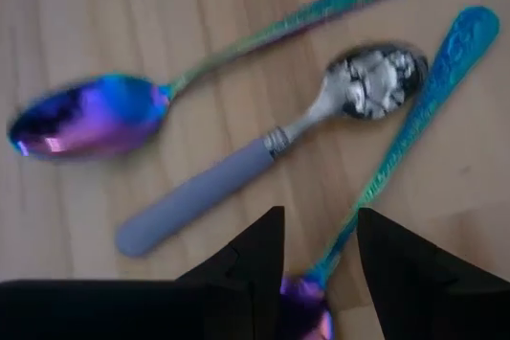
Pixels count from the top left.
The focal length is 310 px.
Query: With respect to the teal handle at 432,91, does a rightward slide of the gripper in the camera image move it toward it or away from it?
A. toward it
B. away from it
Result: A.
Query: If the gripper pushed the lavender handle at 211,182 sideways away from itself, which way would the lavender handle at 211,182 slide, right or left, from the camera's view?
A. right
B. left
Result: B.
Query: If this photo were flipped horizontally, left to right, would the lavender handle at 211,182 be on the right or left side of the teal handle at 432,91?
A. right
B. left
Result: A.
